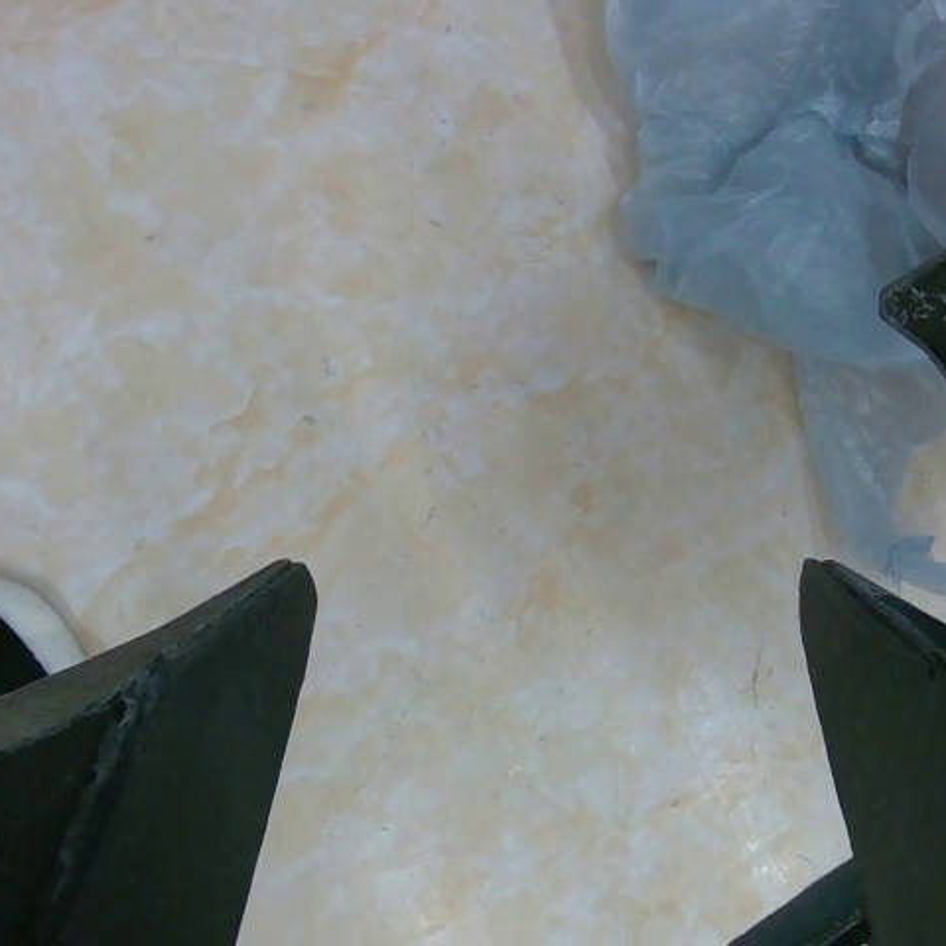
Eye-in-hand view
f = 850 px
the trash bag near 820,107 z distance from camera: 40.3 centimeters
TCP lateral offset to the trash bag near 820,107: right: 12.6 centimeters
